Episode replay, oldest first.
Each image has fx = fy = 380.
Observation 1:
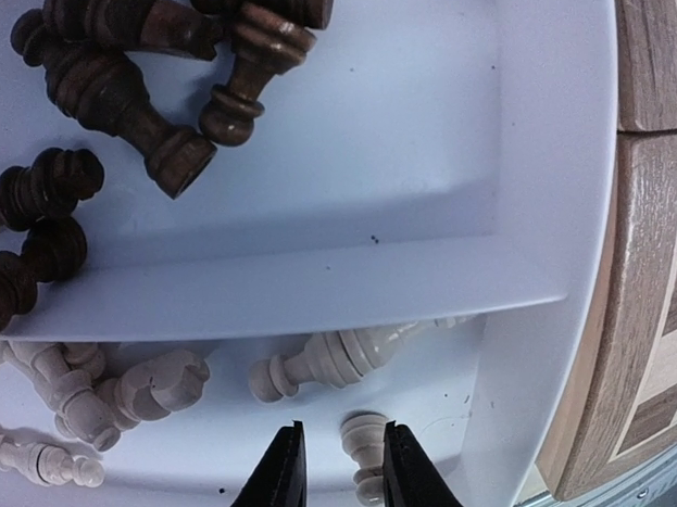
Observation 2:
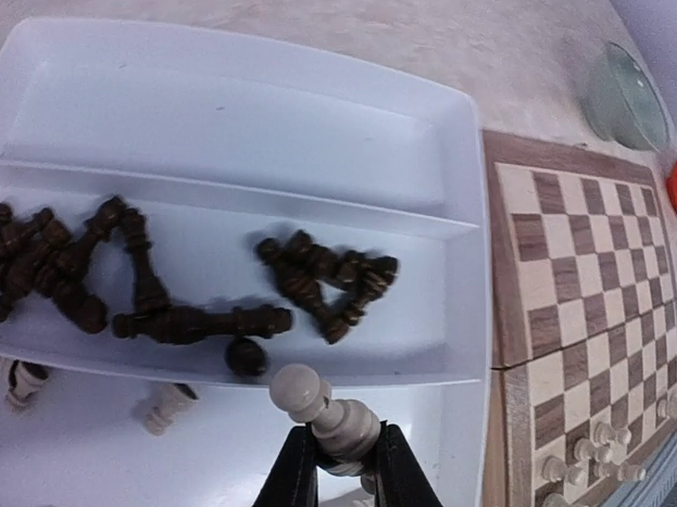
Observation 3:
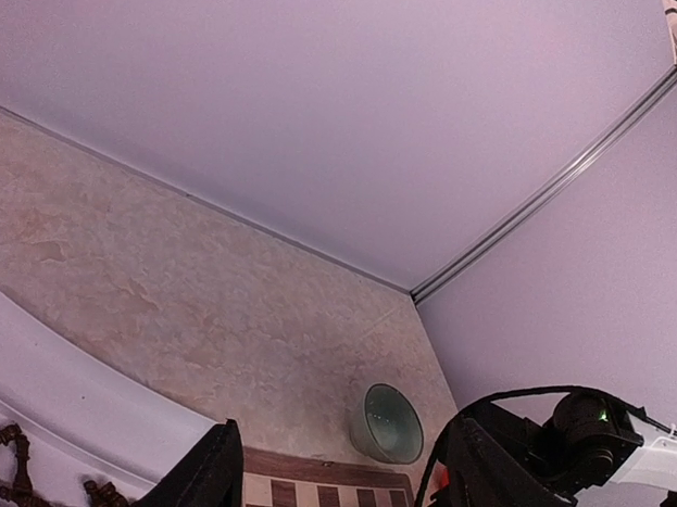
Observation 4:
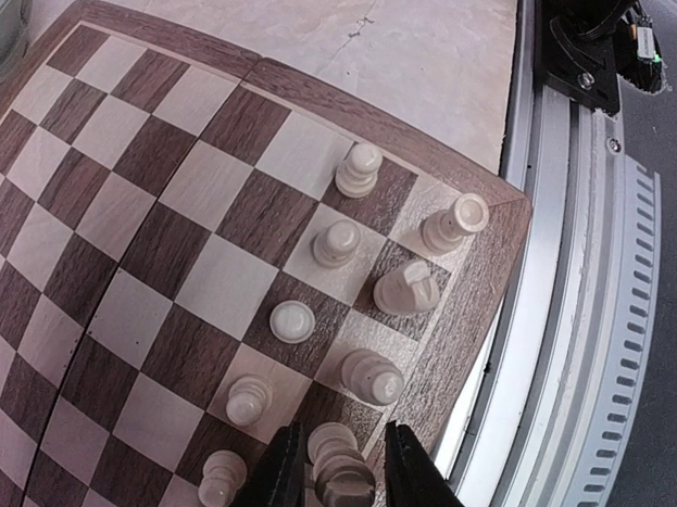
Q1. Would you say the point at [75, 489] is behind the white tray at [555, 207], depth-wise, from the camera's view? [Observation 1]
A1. Yes.

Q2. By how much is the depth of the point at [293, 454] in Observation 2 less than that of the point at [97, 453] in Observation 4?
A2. 43 mm.

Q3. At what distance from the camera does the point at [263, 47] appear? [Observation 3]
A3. 468 mm.

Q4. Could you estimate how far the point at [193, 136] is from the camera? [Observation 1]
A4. 67 mm.

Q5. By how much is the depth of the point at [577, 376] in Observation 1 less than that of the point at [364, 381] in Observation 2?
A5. 88 mm.

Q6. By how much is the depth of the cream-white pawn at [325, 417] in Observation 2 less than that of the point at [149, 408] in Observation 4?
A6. 43 mm.

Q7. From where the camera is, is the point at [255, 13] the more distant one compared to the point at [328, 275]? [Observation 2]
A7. Yes.

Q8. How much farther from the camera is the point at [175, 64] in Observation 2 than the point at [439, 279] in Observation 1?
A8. 111 mm.

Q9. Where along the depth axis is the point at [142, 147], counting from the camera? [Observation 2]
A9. 172 mm.

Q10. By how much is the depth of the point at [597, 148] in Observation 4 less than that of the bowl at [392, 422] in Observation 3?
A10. 312 mm.

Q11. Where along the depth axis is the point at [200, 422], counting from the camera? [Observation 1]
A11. 110 mm.

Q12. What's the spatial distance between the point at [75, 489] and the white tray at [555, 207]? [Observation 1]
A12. 206 mm.

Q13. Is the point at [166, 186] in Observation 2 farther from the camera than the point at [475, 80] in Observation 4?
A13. No.

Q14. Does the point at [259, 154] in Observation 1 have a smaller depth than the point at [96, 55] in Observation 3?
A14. Yes.

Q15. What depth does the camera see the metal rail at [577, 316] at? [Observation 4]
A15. 178 mm.

